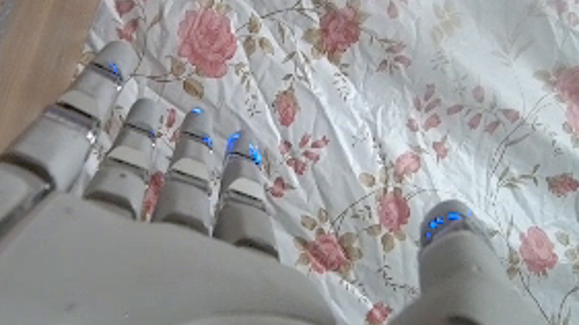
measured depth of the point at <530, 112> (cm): 68.6
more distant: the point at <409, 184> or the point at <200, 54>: point at <409, 184>
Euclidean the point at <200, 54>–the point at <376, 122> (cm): 25.0
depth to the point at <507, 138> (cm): 68.6
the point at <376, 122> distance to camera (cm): 63.9
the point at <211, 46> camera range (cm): 57.0
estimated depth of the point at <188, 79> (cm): 56.6
